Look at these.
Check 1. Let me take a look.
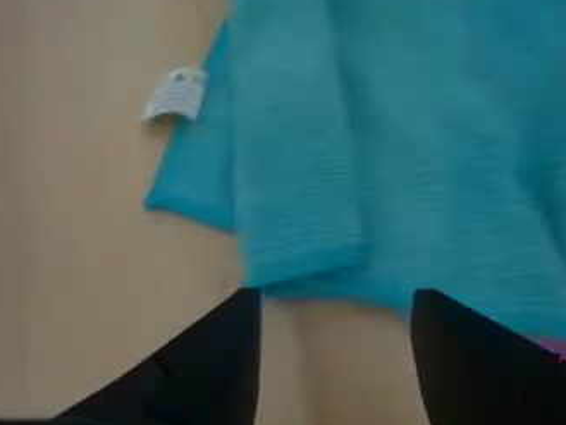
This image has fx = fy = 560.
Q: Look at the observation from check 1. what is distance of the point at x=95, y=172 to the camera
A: Approximately 21.3cm
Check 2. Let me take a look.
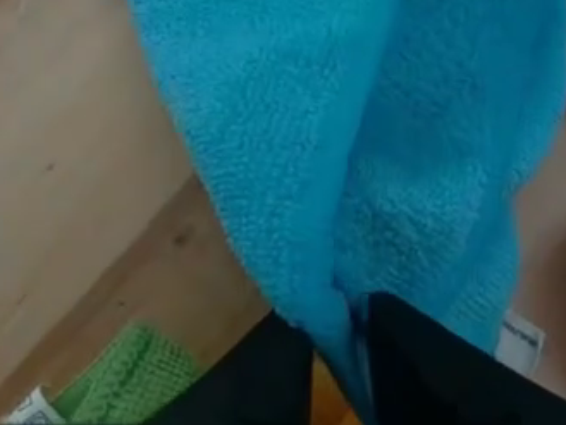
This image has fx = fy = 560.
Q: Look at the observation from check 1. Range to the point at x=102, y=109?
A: Approximately 22.2cm
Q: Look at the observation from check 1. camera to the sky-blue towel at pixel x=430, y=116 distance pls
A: Approximately 18.5cm
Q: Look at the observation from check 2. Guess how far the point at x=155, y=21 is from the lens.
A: Approximately 12.5cm
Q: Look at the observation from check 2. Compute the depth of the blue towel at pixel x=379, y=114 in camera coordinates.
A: Approximately 12.6cm
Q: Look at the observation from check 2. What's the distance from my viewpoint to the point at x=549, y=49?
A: Approximately 14.3cm
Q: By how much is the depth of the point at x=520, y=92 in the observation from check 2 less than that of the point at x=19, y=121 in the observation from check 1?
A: 8.8cm
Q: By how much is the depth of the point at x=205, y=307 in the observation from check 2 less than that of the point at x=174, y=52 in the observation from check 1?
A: 6.6cm
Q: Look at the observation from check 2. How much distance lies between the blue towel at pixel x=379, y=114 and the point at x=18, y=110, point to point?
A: Approximately 10.3cm
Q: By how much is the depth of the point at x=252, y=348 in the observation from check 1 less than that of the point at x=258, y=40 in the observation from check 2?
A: 2.7cm
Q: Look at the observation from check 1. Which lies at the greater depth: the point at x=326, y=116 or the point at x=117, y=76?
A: The point at x=117, y=76
